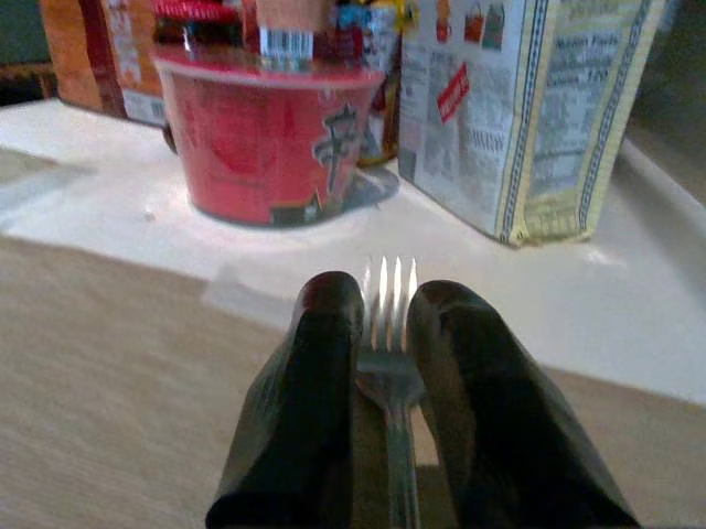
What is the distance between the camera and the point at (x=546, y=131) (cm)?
24.0 centimeters
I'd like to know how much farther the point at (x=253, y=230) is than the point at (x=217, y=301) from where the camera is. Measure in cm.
6.5 centimeters
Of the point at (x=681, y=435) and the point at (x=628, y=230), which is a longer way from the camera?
the point at (x=628, y=230)
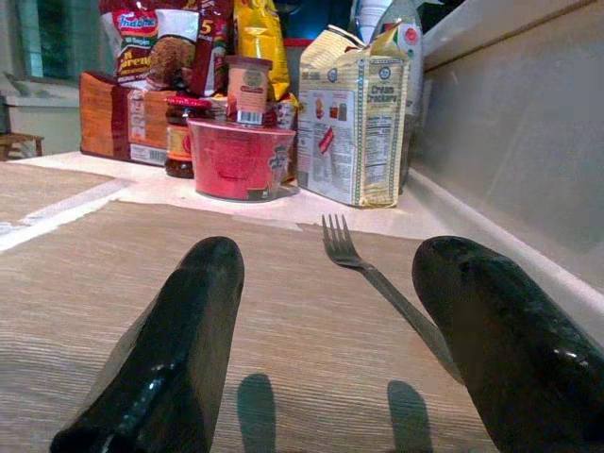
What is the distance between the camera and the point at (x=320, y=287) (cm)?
25.0 centimeters
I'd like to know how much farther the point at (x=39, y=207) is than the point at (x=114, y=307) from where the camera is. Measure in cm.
13.6 centimeters
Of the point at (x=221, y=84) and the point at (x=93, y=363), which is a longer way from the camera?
the point at (x=221, y=84)
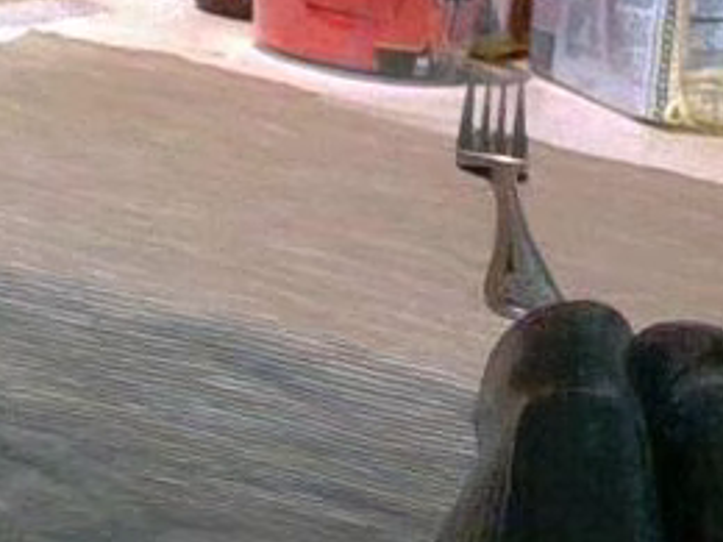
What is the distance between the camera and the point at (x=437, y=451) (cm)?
23.2 centimeters
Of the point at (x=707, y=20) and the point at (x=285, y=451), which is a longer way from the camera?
the point at (x=707, y=20)
